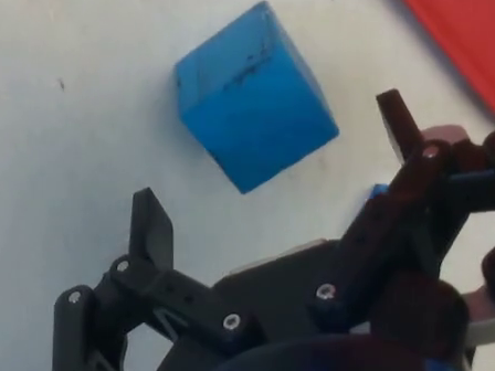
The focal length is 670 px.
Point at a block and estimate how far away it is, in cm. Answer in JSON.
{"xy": [256, 94], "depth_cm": 26.5}
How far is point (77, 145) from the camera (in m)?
0.334
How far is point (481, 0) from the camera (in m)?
0.291
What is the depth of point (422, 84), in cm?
31.7
